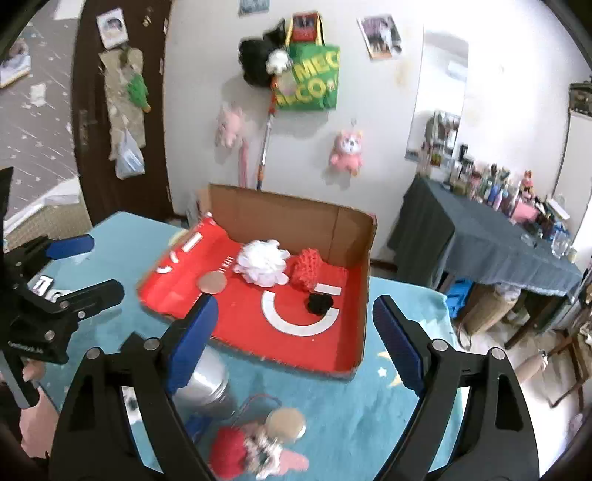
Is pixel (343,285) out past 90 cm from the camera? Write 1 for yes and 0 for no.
0
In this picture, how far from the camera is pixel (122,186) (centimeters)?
122.6 cm.
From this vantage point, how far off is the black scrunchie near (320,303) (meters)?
0.367 m.
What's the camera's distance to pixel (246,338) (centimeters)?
32.3 cm.
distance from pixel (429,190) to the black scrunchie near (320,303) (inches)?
34.9 in.
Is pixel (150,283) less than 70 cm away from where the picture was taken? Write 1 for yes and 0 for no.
1
